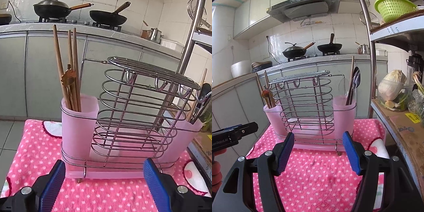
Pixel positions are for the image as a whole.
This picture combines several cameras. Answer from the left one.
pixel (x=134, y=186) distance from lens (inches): 11.2
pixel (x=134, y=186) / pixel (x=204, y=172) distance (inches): 12.1
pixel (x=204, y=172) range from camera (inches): 15.3
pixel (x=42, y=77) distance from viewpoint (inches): 36.9
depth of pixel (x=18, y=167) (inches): 9.9
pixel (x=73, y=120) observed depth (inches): 8.3
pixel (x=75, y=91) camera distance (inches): 9.1
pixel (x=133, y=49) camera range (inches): 38.1
